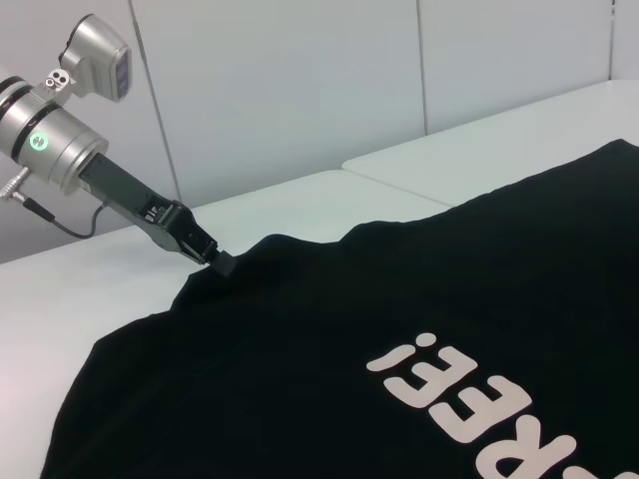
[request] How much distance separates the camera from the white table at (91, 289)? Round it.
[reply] 58 centimeters
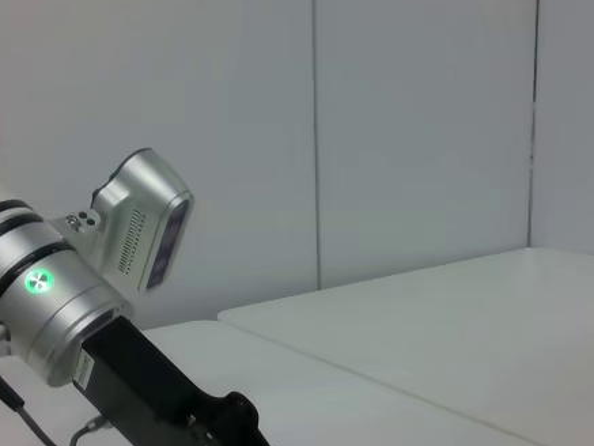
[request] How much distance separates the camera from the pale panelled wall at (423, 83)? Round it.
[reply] 111 centimeters
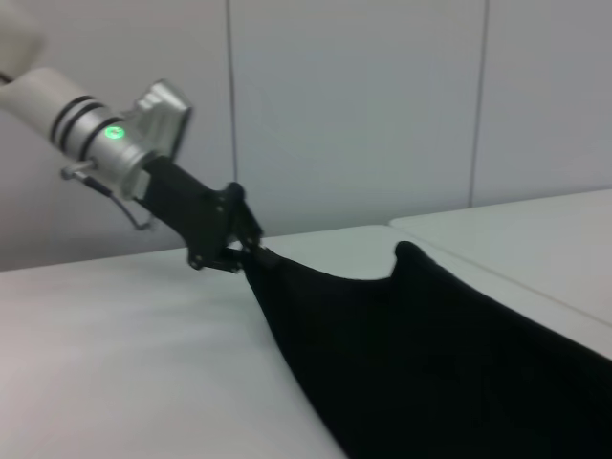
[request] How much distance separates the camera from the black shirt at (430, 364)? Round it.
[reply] 44 centimeters
